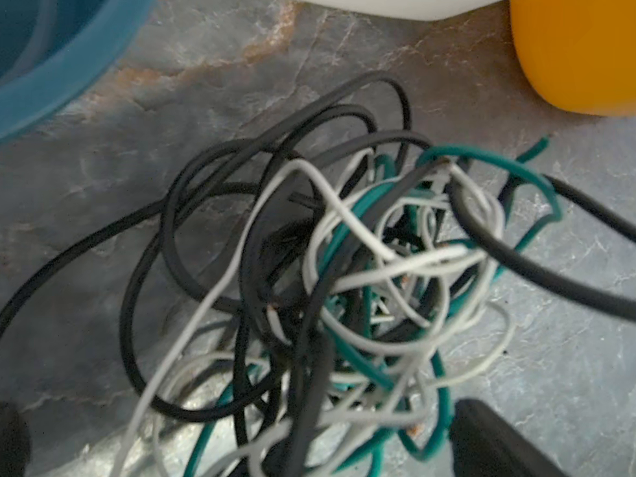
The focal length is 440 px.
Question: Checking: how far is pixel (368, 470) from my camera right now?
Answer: 18.4cm

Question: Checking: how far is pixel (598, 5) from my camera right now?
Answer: 19.2cm

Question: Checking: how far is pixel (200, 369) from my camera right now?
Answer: 13.9cm

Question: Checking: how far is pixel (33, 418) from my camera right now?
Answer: 11.0cm

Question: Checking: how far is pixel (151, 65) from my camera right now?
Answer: 12.3cm

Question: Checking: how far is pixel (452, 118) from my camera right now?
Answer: 20.8cm

